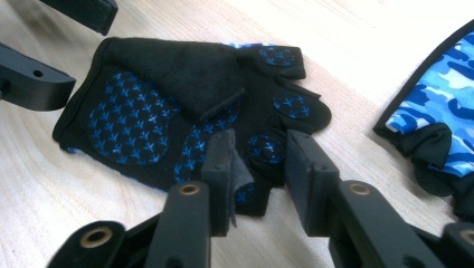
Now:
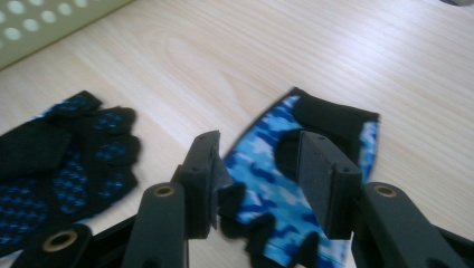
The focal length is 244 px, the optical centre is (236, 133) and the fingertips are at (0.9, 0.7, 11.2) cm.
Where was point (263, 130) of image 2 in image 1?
[459, 60]
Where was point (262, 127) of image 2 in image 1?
[455, 57]
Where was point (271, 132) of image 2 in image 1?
[470, 62]
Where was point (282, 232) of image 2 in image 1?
out of view
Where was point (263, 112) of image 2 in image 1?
[452, 39]
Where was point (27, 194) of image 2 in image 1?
[163, 120]
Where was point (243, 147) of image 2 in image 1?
[432, 81]
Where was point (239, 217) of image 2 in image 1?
[453, 168]
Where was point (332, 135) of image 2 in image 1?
out of view
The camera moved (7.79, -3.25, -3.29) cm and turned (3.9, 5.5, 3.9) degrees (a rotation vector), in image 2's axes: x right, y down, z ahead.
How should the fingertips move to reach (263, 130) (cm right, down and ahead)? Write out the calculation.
Same point in image 1: (459, 60)
Lens distortion: small
Corrected for the turn = (459, 60) rotated by (-3.9, -5.5, -3.9) degrees = (412, 70)
Parallax in x = 412 - 263 = 149 px
Pixels from centre = 412 - 236 = 176 px
Depth = (focal length * move right - pixels from centre * move ahead) / parallax = (244 * 7.79 - 176 * (-3.29)) / 149 = (1900.76 - (-579.04)) / 149 = 2479.8 / 149 = 16.6 cm
Right of the camera = (x - centre x) * depth / focal length = (263 - 236) * 16.6 / 244 = 1.8 cm
Down from the camera = (y - centre y) * depth / focal length = (130 - 133) * 16.6 / 244 = -0.2 cm
From the fingertips = (right, down, depth) - fingertips = (1.8, -0.2, 16.6) - (0.9, 0.7, 11.2) = (0.9, -0.9, 5.4) cm
Is that point where the fingertips would close? no
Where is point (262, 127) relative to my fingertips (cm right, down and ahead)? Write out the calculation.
Same point in image 1: (455, 57)
Lens distortion: small
Corrected for the turn = (455, 57) rotated by (-3.9, -5.5, -3.9) degrees = (408, 67)
Parallax in x = 408 - 262 = 146 px
Pixels from centre = 408 - 236 = 172 px
Depth = (focal length * move right - pixels from centre * move ahead) / parallax = (244 * 7.79 - 172 * (-3.29)) / 146 = (1900.76 - (-565.88)) / 146 = 2466.64 / 146 = 16.9 cm
Right of the camera = (x - centre x) * depth / focal length = (262 - 236) * 16.9 / 244 = 1.8 cm
Down from the camera = (y - centre y) * depth / focal length = (127 - 133) * 16.9 / 244 = -0.4 cm
From the fingertips = (right, down, depth) - fingertips = (1.8, -0.4, 16.9) - (0.9, 0.7, 11.2) = (0.9, -1.1, 5.7) cm
Is that point where the fingertips would close? no
